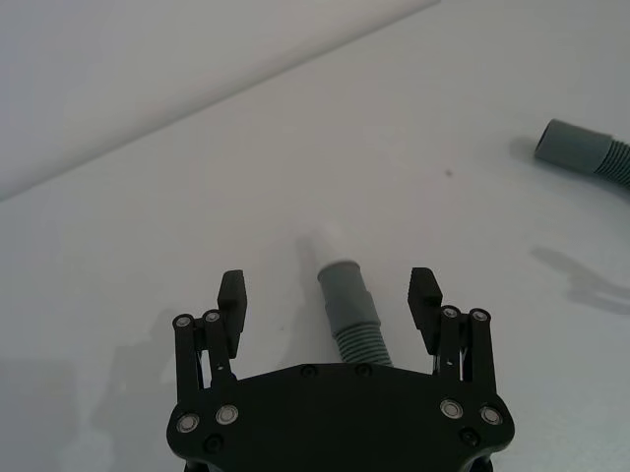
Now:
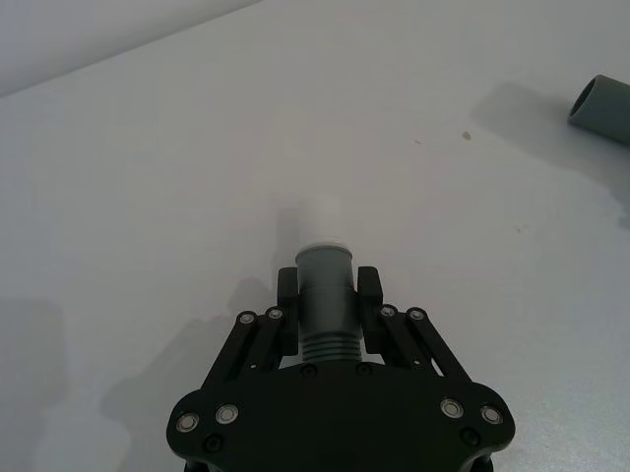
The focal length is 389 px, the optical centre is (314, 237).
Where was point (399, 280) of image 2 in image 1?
[389, 297]
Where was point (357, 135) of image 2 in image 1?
[355, 187]
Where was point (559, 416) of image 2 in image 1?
[520, 397]
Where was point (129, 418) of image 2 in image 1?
hidden
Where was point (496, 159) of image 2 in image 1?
[467, 199]
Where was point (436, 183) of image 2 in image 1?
[418, 221]
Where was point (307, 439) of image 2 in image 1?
on the gripper
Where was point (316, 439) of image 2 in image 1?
on the gripper
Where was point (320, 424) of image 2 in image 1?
on the gripper
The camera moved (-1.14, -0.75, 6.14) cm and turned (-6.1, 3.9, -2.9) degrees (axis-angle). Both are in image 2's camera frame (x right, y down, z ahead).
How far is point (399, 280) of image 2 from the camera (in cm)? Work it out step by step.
In image 1: (389, 297)
Lens distortion: small
Corrected for the turn = (389, 297) rotated by (6.1, -3.9, 2.9) degrees = (359, 258)
Parallax in x = 359 - 399 = -40 px
Pixels from centre = 359 - 314 = 45 px
Depth = (focal length × move right - pixels from centre × move ahead) / parallax = (389 × (-1.14) - 45 × 6.14) / (-40) = (-443.46 - 276.3) / (-40) = -719.76 / (-40) = 18.0 cm
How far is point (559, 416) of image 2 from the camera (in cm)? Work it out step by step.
In image 1: (520, 397)
Lens distortion: small
Corrected for the turn = (520, 397) rotated by (6.1, -3.9, 2.9) degrees = (474, 355)
Parallax in x = 474 - 559 = -85 px
Pixels from centre = 474 - 314 = 160 px
Depth = (focal length × move right - pixels from centre × move ahead) / parallax = (389 × (-1.14) - 160 × 6.14) / (-85) = (-443.46 - 982.4) / (-85) = -1425.86 / (-85) = 16.8 cm
